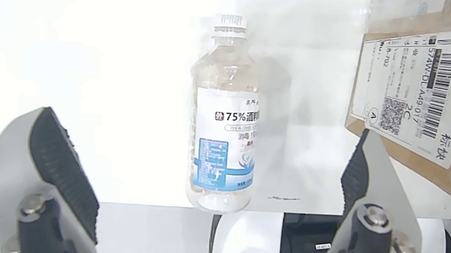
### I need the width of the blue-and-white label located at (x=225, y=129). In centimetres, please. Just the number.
5.1

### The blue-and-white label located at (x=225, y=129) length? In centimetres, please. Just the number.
8.8

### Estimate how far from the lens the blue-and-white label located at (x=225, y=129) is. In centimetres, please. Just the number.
24.8

